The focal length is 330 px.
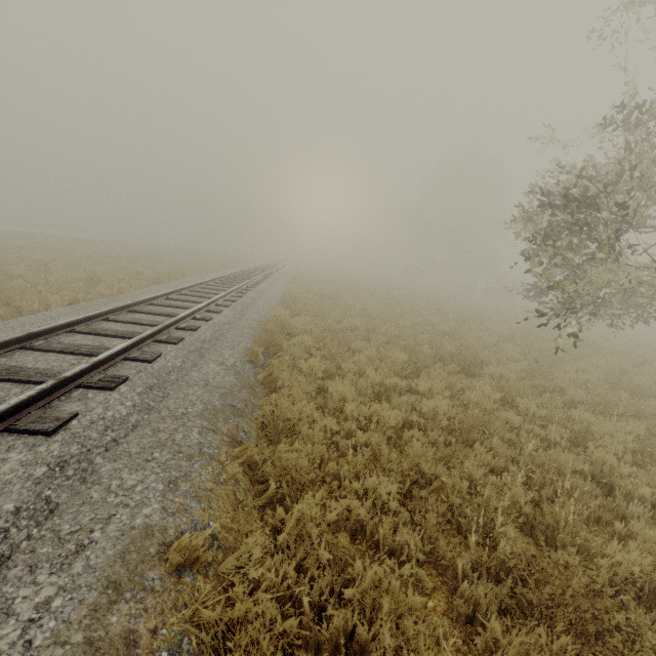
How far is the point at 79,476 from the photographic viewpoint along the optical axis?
2986 mm

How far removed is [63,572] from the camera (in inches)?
86.2

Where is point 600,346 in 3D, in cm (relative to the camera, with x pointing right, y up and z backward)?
(1171, -82, -1412)

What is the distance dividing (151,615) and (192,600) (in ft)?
1.02

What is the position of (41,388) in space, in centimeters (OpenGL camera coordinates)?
(-322, -68, -368)

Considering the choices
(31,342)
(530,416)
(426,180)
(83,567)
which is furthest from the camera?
(426,180)

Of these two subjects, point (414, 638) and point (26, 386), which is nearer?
point (414, 638)

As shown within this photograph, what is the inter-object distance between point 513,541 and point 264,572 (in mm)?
2347

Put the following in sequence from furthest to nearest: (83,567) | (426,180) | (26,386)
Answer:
(426,180), (26,386), (83,567)

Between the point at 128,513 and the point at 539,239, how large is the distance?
595 inches

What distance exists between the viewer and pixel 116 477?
3.08m

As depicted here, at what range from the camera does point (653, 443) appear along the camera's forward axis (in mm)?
5441

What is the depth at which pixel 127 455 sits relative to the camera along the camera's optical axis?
3387 millimetres

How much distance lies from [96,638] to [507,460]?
498cm

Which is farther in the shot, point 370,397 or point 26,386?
point 370,397

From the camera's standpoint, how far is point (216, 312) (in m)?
9.54

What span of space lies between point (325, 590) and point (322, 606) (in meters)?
0.10

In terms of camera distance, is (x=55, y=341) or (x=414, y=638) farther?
(x=55, y=341)

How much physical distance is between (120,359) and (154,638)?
13.5 feet

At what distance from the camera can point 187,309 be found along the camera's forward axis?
948 cm

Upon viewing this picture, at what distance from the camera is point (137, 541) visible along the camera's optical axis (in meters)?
2.51
